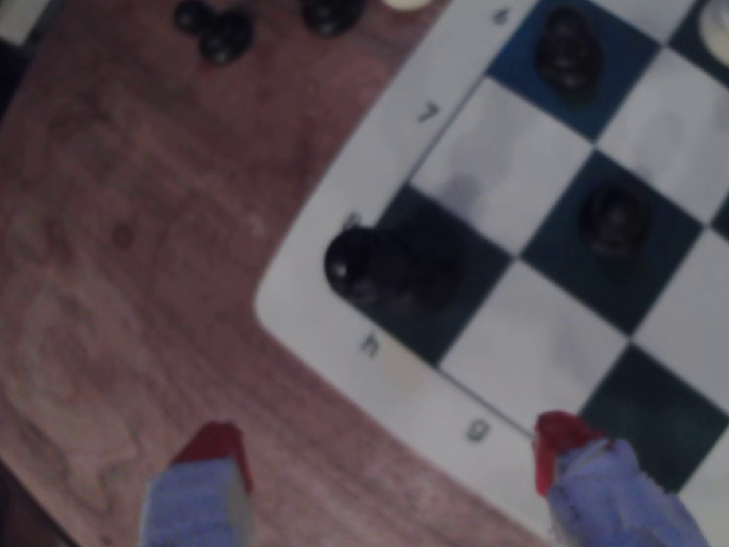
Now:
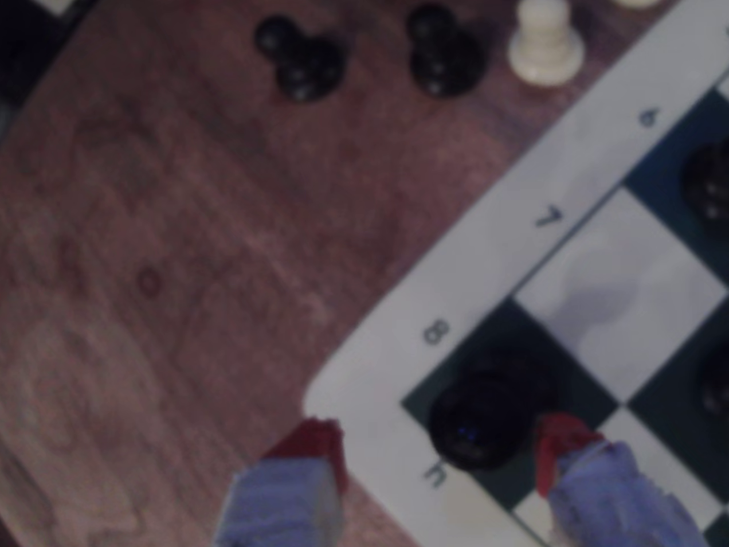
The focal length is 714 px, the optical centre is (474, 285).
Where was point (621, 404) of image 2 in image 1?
[514, 257]
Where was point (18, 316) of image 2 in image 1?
[19, 296]
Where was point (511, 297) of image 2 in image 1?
[408, 183]
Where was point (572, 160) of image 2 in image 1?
[442, 63]
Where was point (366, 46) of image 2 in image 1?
[267, 10]
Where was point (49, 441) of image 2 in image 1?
[57, 396]
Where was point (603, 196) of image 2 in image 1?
[471, 87]
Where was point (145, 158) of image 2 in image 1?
[106, 138]
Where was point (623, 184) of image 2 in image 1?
[487, 74]
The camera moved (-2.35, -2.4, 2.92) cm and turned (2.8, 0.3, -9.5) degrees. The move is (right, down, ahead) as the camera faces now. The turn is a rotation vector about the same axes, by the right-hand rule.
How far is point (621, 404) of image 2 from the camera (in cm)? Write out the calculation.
Same point in image 1: (514, 257)
Lens distortion: small
Without the rotation = (514, 257) rotated by (-2.8, -0.3, 9.5) degrees = (511, 298)
Parallax in x = 511 - 621 = -110 px
Pixels from centre = 511 - 474 = 37 px
Depth = (focal length * move right - pixels from centre * move ahead) / parallax = (714 * (-2.35) - 37 * 2.92) / (-110) = (-1677.9 - 108.04) / (-110) = -1785.94 / (-110) = 16.2 cm
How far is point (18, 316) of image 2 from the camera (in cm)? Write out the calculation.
Same point in image 1: (19, 296)
Lens distortion: too large to triangulate
Estimated depth ≈ 18.3 cm
